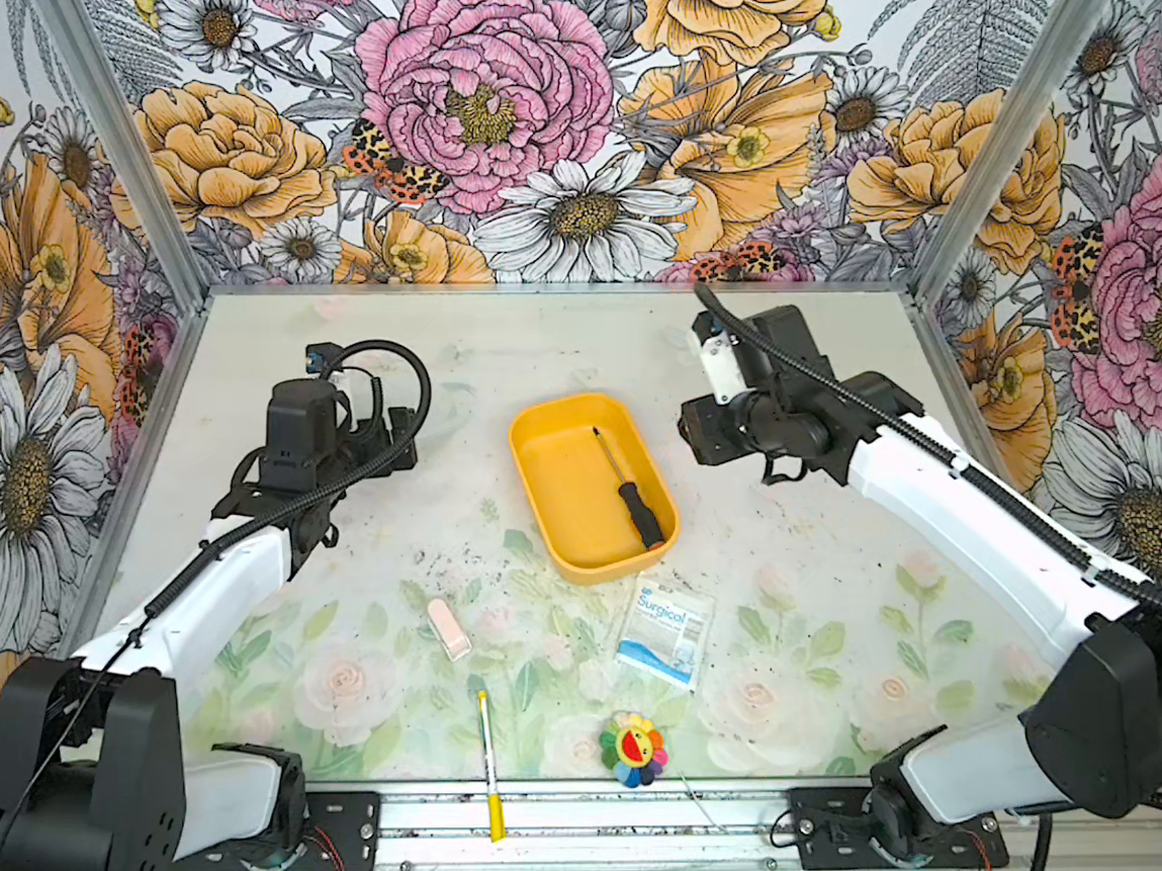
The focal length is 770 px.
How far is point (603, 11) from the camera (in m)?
0.942
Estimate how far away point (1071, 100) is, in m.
0.950
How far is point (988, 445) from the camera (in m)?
1.110
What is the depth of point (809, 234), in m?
1.213
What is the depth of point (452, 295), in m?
1.252
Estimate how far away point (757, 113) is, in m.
1.039
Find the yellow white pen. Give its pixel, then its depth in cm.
(497, 810), 76.7 cm
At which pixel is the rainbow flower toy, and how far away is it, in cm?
(630, 745), 79.5 cm
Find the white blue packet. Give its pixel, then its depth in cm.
(665, 632), 87.8 cm
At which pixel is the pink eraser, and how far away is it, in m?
(448, 631), 0.857 m
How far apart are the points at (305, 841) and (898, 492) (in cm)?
63.8
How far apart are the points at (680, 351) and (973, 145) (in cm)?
50.1
